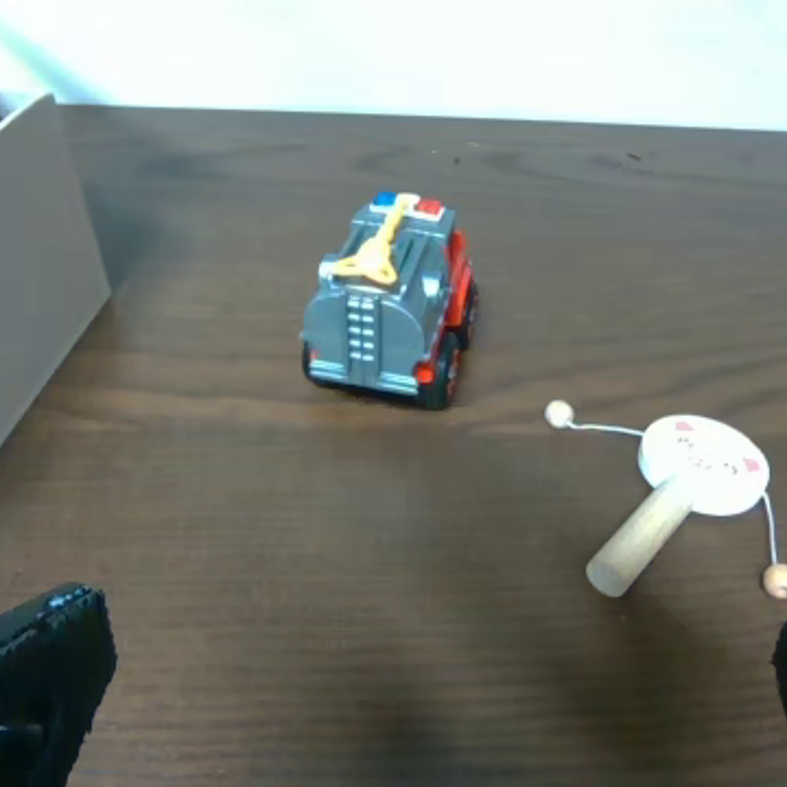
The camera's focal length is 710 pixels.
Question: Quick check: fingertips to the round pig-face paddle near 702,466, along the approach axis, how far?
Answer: 16.4 centimeters

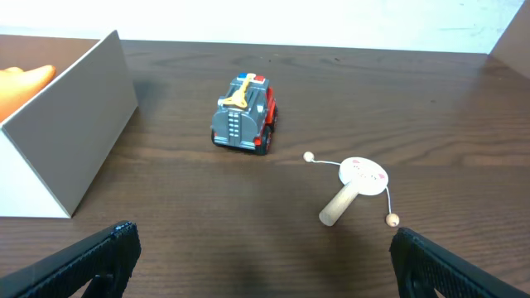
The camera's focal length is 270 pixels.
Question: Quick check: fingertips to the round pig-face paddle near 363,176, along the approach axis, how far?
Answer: 16.4 centimeters

